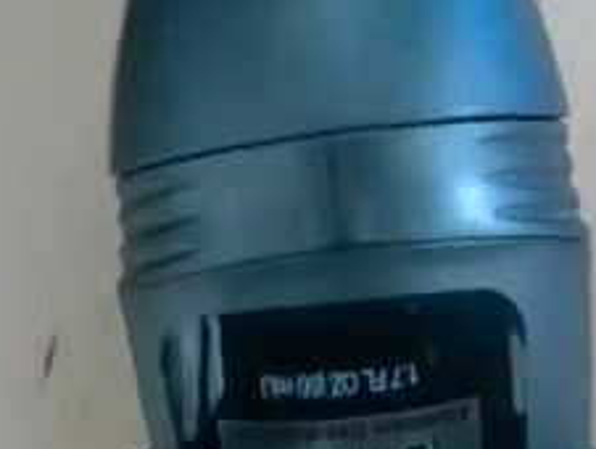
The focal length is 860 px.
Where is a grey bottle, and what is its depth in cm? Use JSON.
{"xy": [354, 283], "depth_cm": 7.2}
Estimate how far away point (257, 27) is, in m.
0.072
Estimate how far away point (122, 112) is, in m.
0.081
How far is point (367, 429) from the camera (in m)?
0.074
